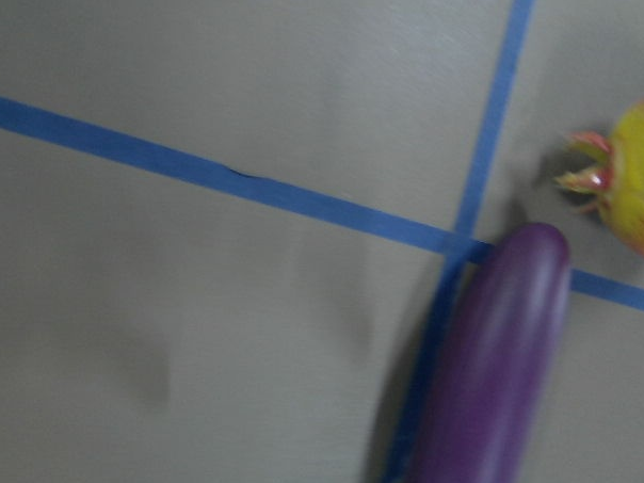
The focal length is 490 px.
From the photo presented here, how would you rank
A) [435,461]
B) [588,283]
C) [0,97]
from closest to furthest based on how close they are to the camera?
1. [0,97]
2. [435,461]
3. [588,283]

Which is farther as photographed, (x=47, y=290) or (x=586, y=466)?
(x=586, y=466)

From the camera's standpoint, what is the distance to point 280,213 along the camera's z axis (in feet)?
0.628

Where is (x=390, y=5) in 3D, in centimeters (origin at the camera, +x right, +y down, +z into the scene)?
(2.7, -9.4, 19.6)

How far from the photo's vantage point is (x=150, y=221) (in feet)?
0.591

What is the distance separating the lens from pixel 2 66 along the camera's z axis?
164 millimetres

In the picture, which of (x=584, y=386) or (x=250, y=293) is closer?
(x=250, y=293)

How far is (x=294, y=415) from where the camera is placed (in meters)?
0.198

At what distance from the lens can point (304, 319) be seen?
0.197 metres

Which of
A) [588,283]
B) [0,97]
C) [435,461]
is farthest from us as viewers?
[588,283]

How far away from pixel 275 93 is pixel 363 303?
3.53 inches

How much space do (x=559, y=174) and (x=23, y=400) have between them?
232 mm

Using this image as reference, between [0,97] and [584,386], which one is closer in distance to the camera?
[0,97]

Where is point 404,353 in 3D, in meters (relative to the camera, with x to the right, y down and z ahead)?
(0.035, 0.047, 0.208)

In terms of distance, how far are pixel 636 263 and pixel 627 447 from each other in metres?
0.091

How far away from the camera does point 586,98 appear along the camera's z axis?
22.2 cm

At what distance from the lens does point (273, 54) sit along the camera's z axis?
187mm

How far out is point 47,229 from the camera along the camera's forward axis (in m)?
0.172

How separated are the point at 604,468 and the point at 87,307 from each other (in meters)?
0.245

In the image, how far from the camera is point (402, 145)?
0.661 feet

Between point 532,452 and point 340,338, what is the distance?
0.361 ft

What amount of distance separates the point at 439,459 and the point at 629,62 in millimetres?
195

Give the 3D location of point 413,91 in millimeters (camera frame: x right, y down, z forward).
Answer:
(37, -61, 201)
